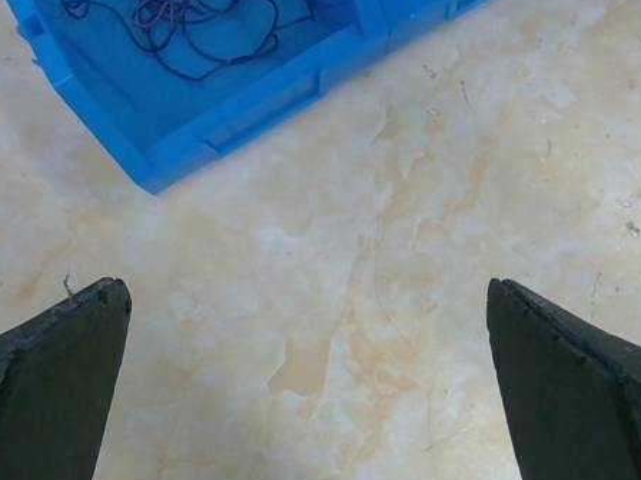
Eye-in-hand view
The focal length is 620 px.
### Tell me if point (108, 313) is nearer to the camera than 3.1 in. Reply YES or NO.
NO

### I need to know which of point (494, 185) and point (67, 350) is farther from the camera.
point (494, 185)

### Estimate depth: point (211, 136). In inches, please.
12.4 in

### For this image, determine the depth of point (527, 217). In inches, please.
13.9 in

